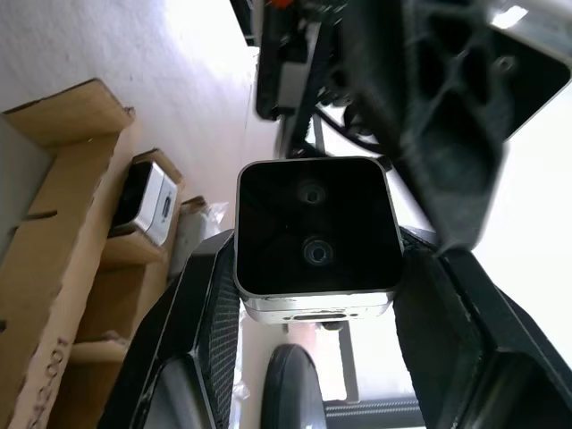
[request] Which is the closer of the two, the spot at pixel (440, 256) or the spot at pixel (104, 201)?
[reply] The spot at pixel (440, 256)
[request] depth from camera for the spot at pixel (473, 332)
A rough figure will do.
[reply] 2 inches
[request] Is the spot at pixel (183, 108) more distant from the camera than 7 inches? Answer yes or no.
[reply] Yes
